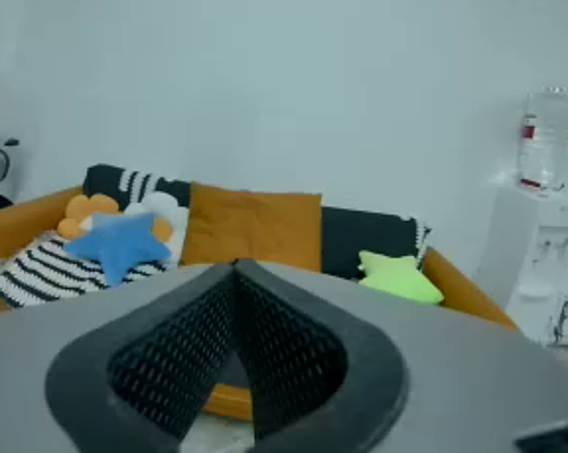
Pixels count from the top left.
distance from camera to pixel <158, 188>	121 centimeters
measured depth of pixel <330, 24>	103 centimeters
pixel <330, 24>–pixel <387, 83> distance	35 centimeters
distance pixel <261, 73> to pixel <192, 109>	34 centimeters
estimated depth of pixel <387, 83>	113 centimeters
